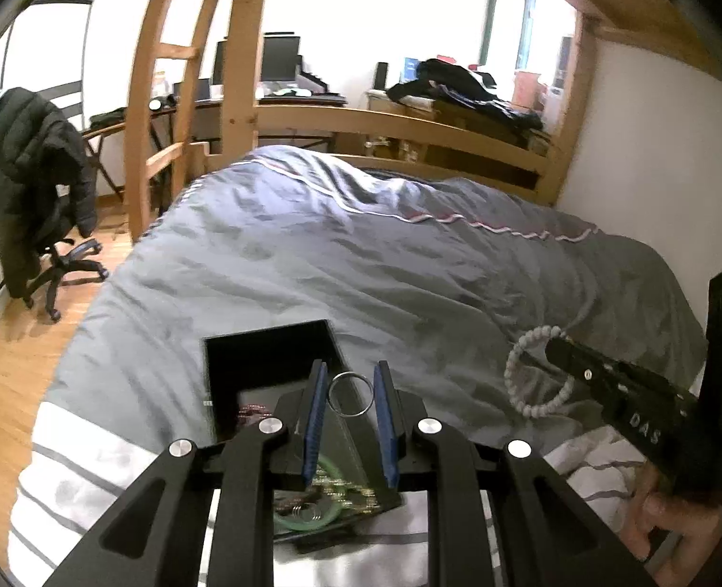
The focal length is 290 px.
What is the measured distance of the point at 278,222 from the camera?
44.8 centimetres

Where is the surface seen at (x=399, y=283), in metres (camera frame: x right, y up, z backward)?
(0.053, 0.014, -0.403)

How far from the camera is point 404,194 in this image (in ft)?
2.119

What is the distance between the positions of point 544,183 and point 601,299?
65.2 cm

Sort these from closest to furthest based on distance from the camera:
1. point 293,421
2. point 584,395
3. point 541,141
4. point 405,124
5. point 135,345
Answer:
point 293,421 < point 135,345 < point 584,395 < point 405,124 < point 541,141

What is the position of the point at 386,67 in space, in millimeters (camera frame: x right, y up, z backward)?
(178, 1444, -1459)

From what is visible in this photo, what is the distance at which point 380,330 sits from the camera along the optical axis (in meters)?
0.346

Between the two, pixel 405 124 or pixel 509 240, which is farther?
pixel 405 124

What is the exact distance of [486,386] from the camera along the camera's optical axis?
30.5 centimetres

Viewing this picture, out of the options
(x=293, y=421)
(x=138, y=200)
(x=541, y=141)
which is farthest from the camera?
(x=541, y=141)

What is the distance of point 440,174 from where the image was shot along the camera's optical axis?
0.845 m

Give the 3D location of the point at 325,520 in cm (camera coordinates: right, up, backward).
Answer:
(-2.7, -18.5, -18.5)

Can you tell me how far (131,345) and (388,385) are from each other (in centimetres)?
27.1

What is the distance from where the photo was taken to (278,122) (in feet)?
2.266

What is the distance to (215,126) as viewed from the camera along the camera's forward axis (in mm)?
1503

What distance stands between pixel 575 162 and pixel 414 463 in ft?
4.018

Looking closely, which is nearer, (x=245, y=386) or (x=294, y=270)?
(x=245, y=386)

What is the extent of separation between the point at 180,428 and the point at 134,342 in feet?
0.337

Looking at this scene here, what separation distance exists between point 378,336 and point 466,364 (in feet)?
0.373

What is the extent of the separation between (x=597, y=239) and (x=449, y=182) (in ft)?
1.479

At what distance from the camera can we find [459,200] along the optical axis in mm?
635

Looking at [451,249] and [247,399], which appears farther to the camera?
[451,249]

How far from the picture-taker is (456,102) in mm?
764
